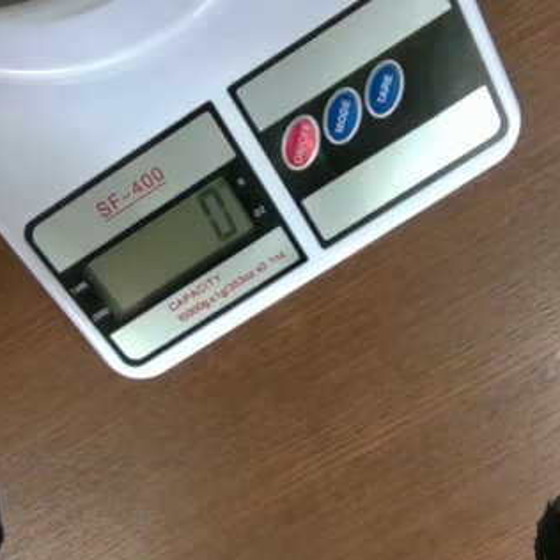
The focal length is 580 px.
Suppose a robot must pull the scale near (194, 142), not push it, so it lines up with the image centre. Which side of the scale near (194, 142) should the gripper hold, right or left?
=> right
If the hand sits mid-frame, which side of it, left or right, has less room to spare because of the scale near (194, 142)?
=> left
